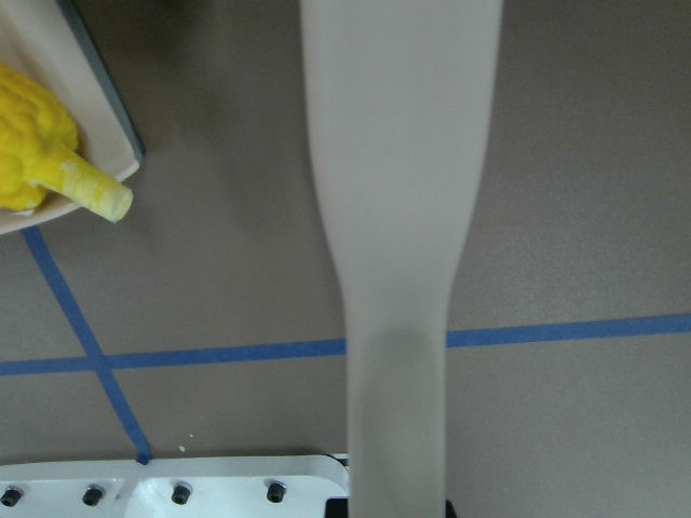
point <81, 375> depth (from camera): 29 centimetres
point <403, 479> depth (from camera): 11 centimetres
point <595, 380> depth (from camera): 25 centimetres
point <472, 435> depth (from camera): 28 centimetres
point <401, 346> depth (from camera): 11 centimetres
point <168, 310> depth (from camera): 26 centimetres
